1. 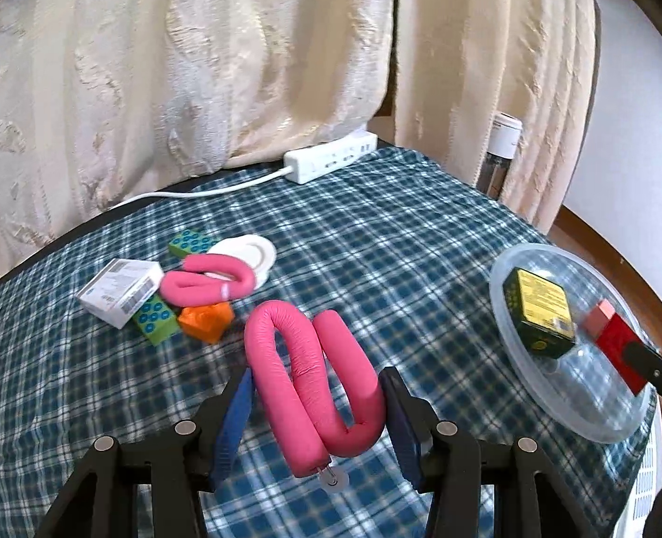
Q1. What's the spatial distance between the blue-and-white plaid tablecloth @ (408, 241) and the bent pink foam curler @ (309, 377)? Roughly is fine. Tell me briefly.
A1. Roughly 23 cm.

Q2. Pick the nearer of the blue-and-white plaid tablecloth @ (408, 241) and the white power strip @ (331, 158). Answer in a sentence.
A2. The blue-and-white plaid tablecloth is nearer the lens.

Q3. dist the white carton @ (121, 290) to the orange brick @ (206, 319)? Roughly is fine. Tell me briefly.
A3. Approximately 8 cm.

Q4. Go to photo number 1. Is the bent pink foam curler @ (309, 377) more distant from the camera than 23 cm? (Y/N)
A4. N.

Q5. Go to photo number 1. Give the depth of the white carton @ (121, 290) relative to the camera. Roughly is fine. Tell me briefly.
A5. About 19 cm.

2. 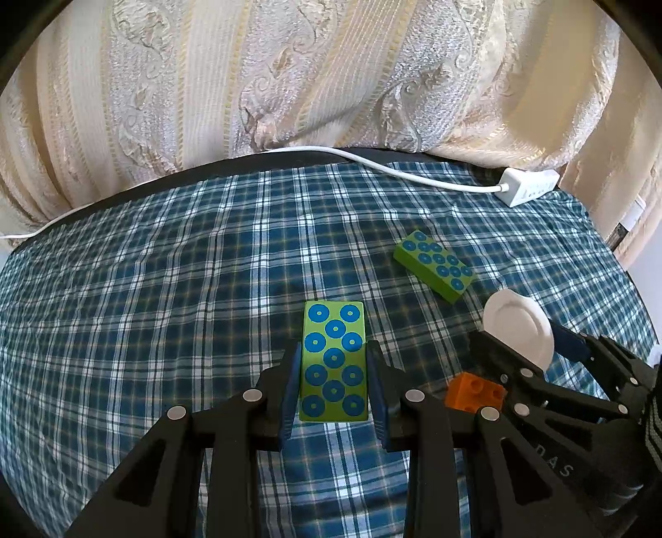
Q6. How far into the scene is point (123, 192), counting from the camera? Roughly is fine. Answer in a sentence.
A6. The camera is 26 cm from point (123, 192).

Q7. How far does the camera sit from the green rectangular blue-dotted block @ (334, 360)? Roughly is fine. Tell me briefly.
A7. 11 cm or so.

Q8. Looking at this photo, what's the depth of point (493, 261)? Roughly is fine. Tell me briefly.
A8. Depth: 20 cm.

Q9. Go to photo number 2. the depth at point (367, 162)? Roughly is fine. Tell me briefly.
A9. Around 27 cm.

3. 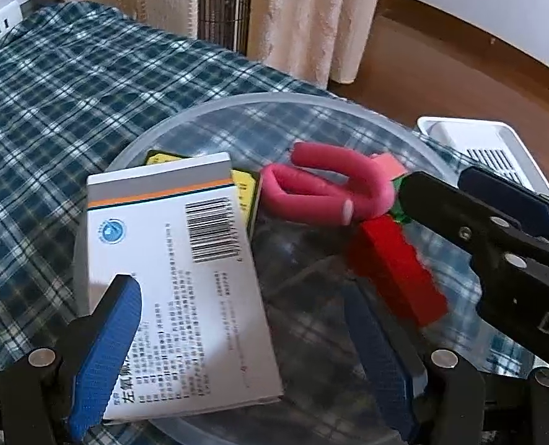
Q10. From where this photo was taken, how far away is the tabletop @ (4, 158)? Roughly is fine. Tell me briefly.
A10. 23 cm from the camera.

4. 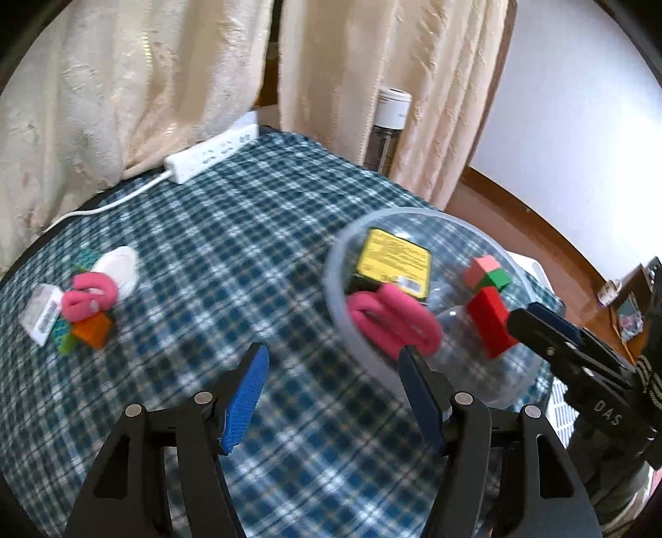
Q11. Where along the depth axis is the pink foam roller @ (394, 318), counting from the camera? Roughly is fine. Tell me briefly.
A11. Estimated at 19 cm.

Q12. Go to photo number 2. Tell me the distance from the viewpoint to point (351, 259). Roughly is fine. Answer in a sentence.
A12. The depth is 19 cm.

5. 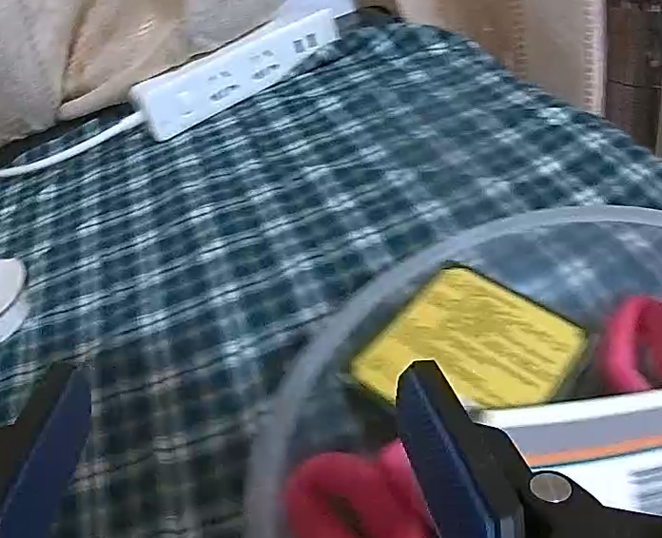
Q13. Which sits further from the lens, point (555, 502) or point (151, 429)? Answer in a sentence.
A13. Point (151, 429) is more distant.

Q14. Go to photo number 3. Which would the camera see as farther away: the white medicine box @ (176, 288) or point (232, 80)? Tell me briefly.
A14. Probably point (232, 80).

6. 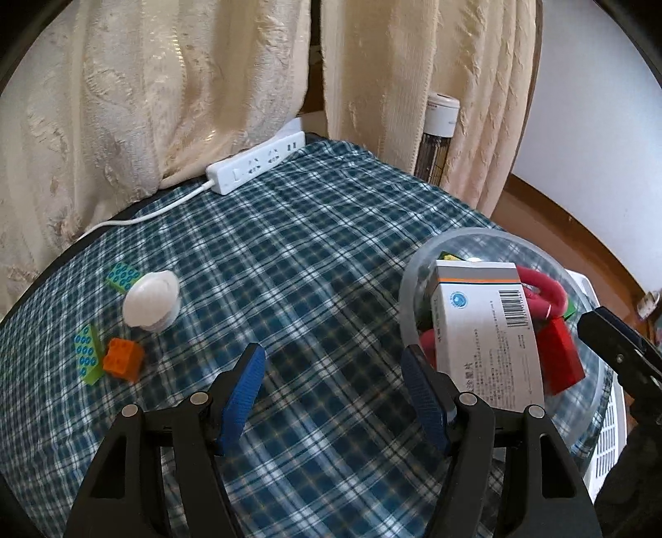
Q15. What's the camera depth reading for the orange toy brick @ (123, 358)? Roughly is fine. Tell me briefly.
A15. Approximately 15 cm.

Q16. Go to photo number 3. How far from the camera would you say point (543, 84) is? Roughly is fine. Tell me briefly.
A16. Approximately 194 cm.

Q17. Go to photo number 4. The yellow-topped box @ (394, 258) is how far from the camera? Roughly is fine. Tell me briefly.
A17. Depth: 21 cm.

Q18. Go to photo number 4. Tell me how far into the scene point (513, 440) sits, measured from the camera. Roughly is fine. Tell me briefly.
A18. Around 5 cm.

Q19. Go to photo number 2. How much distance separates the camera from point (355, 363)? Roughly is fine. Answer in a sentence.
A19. It's 11 cm away.

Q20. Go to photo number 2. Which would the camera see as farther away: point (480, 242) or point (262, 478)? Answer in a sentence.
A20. The more distant is point (480, 242).

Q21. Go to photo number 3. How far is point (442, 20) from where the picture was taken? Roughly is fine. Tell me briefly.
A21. Roughly 203 cm from the viewpoint.

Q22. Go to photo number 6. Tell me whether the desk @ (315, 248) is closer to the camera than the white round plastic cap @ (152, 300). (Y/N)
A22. N.

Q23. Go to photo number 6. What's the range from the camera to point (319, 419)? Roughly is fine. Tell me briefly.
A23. Around 15 cm.

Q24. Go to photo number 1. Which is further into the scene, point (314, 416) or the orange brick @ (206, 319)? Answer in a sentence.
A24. That's the orange brick @ (206, 319).

